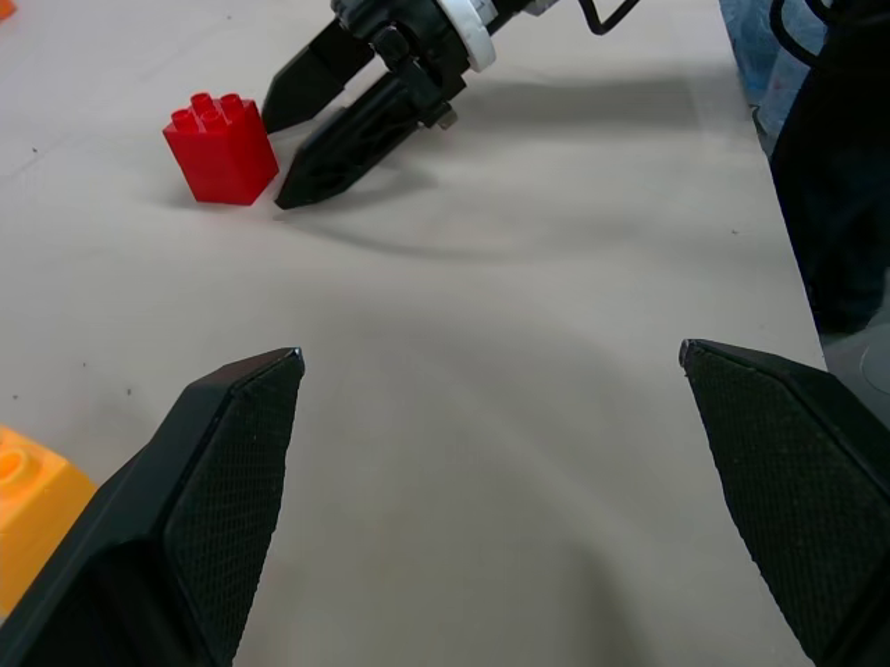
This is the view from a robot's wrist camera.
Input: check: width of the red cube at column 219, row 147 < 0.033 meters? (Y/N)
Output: N.
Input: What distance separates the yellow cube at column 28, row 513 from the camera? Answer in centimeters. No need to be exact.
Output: 12
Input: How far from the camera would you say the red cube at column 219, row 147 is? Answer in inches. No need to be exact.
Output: 10
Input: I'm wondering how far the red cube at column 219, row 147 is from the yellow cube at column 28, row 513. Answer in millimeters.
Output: 174
